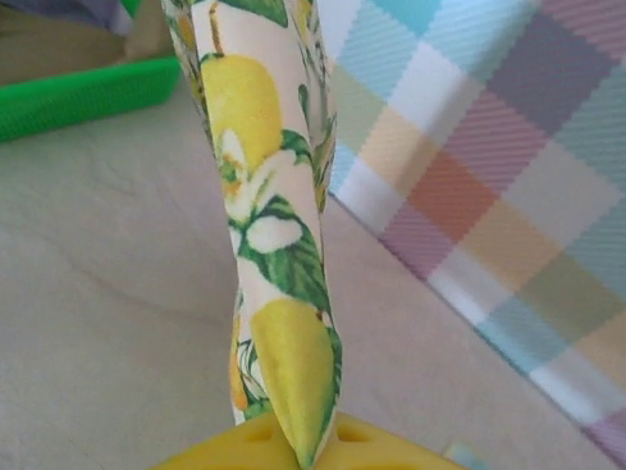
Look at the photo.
The real-world distance between the olive-brown skirt at column 10, row 54 and the point at column 183, row 432 is approximately fifty centimetres.
The real-world distance between the point at column 380, row 382 and the green basket at column 36, row 101 is approximately fifty centimetres.
The real-world distance between the point at column 325, row 439 and the point at column 359, row 135 is approximately sixty-one centimetres.
